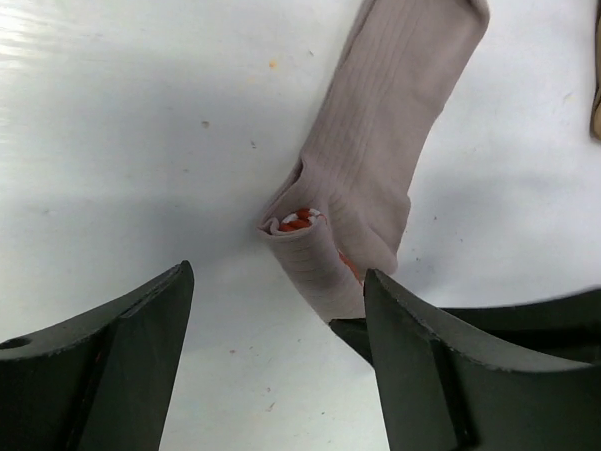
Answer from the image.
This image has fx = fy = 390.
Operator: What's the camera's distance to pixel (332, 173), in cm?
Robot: Measured from the camera, pixel (332, 173) is 22.2 centimetres away.
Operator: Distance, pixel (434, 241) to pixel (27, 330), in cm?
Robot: The distance separating pixel (434, 241) and pixel (27, 330) is roughly 25.0 centimetres.
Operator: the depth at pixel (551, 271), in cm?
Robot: In this image, the depth of pixel (551, 271) is roughly 39.4 centimetres.
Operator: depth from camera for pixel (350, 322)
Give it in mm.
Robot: The distance from the camera to pixel (350, 322) is 206 millimetres.
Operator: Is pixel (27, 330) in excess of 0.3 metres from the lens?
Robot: No
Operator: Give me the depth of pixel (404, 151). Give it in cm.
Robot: The range from the camera to pixel (404, 151) is 24.6 centimetres.
